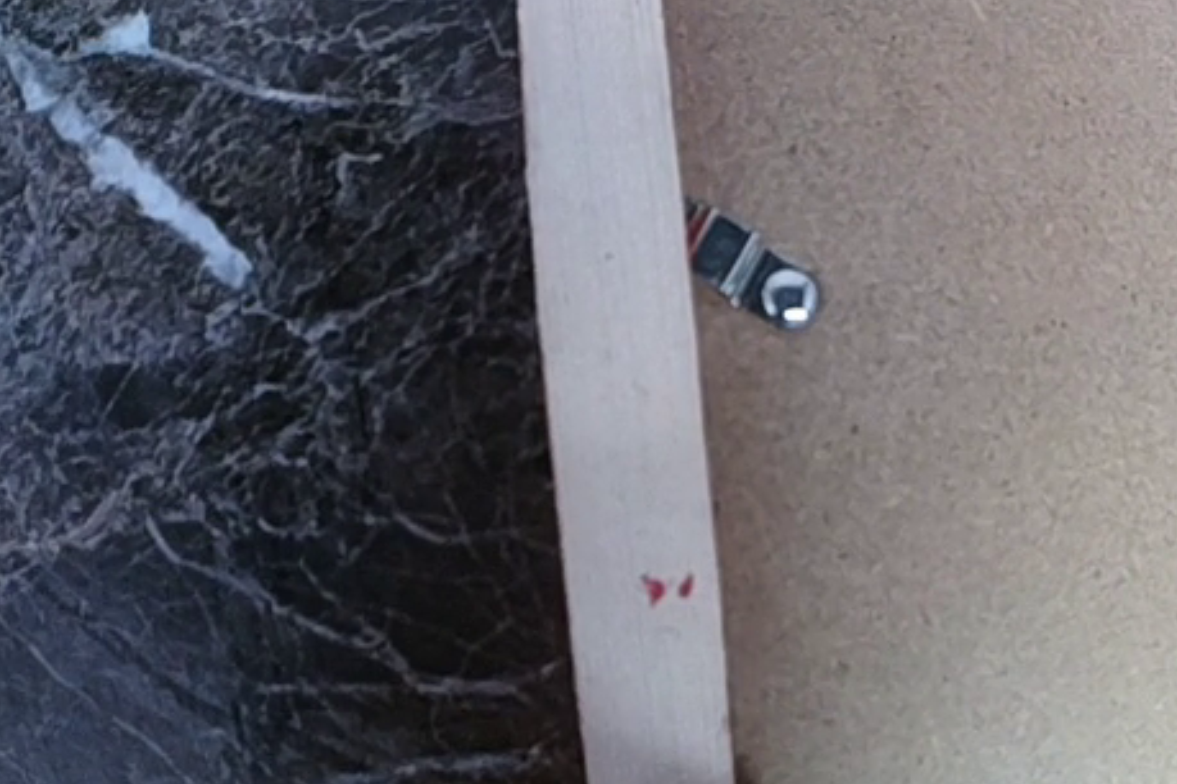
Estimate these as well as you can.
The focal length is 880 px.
how far away is the small metal turn clip seen at x=732, y=257 from the camera in this shot
Reply in plain English. It's 10.0cm away.
Report the longest visible dimension of the small metal turn clip seen at x=732, y=257. Reply in plain English. I'd say 1.8cm.
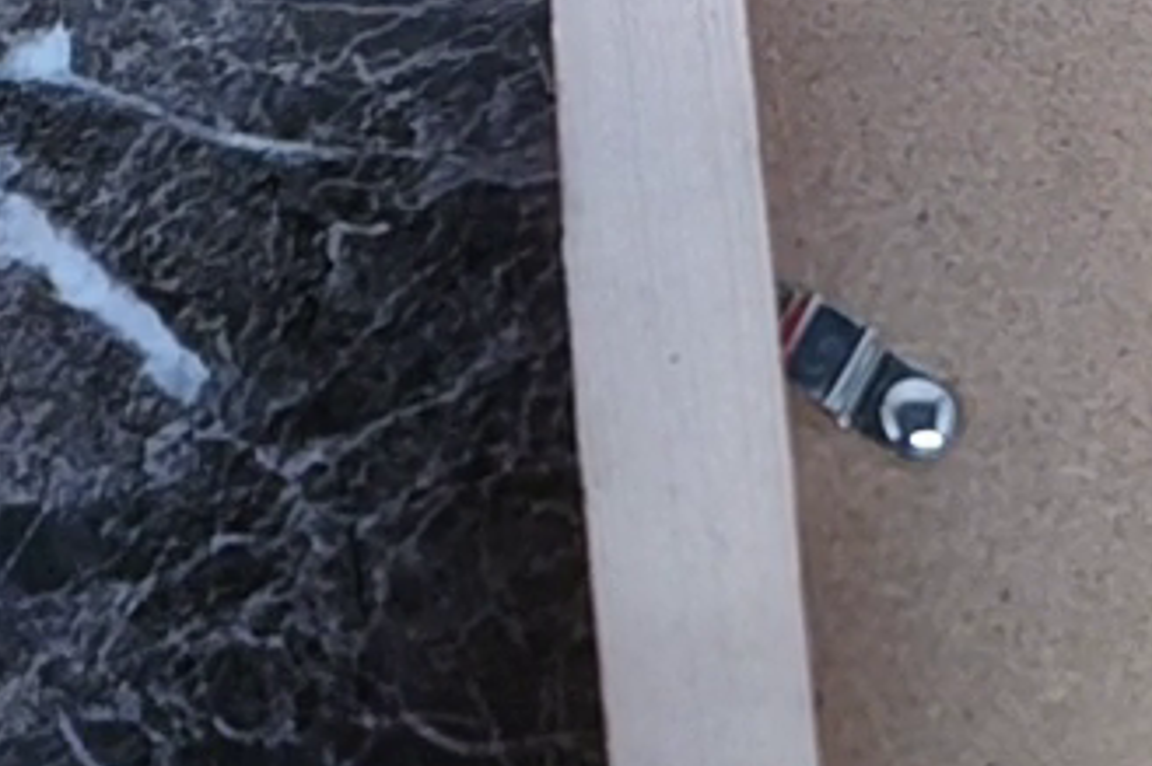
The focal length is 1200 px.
how far away is the small metal turn clip from the camera in this shot
Reply in plain English. It's 10.4cm away.
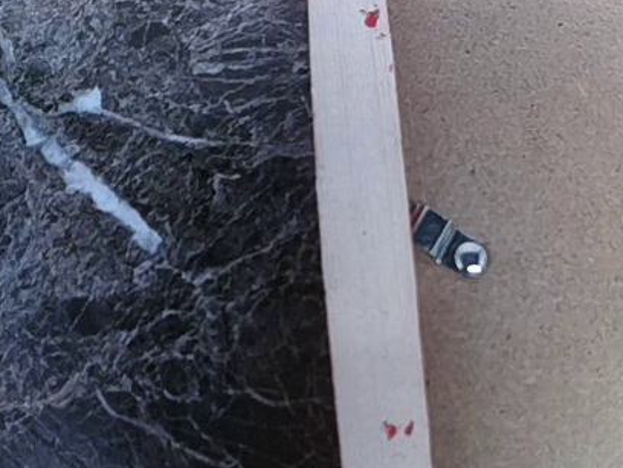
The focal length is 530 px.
how far away is the small metal clip from the camera in this shot
Reply in plain English. It's 10.6cm away.
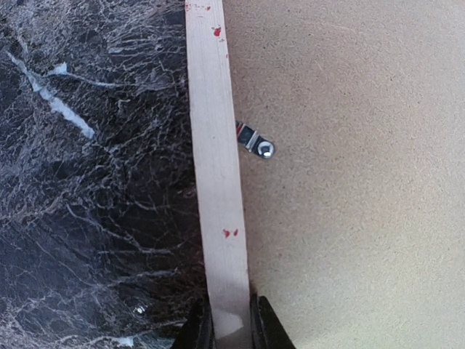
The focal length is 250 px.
how far away is the small metal turn clip seen at x=249, y=137 from the camera in this shot
Reply in plain English. It's 10.0cm away.
